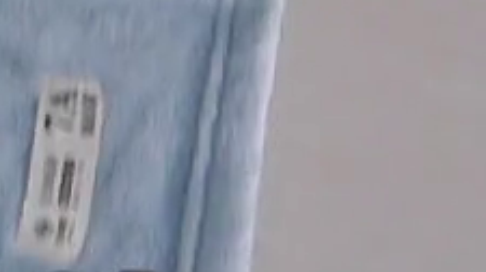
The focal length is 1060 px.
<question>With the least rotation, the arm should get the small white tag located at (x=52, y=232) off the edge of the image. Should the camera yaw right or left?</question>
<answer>right</answer>
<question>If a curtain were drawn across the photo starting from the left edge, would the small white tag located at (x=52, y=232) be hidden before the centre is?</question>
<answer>yes</answer>
